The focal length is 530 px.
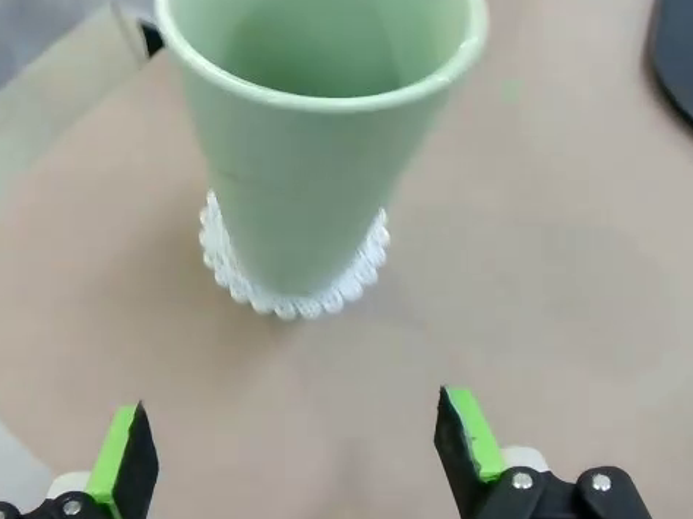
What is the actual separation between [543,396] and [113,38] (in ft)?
5.310

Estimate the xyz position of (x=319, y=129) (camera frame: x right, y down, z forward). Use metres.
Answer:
(-0.006, -0.029, 0.116)

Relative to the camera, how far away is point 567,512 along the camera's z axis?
0.090 m

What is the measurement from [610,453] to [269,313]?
0.198 m

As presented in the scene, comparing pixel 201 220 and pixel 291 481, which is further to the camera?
pixel 201 220

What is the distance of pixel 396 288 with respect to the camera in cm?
27.1

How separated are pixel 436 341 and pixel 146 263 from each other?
0.152 meters

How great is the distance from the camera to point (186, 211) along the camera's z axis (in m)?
0.272

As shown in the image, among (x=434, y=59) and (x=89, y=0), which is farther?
(x=89, y=0)

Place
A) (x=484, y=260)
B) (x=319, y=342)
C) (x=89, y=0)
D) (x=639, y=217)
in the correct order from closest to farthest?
(x=319, y=342) → (x=484, y=260) → (x=639, y=217) → (x=89, y=0)

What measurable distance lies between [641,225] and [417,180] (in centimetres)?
15.4

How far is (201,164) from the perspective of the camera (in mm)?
284

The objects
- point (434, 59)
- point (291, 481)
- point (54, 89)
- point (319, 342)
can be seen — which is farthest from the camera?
point (54, 89)

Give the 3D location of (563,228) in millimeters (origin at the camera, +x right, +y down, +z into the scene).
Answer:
(130, -17, 298)

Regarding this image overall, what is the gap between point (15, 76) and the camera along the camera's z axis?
1.332 m

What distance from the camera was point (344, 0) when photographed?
0.554 ft

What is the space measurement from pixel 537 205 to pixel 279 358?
0.570ft

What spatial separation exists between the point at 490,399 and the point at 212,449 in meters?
0.137

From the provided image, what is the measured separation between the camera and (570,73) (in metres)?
0.352

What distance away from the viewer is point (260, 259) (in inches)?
8.32

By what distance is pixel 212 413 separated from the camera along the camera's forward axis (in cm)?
23.5

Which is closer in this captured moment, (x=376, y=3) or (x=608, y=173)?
(x=376, y=3)

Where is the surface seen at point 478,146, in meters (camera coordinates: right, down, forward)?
(0.082, -0.068, 0.313)
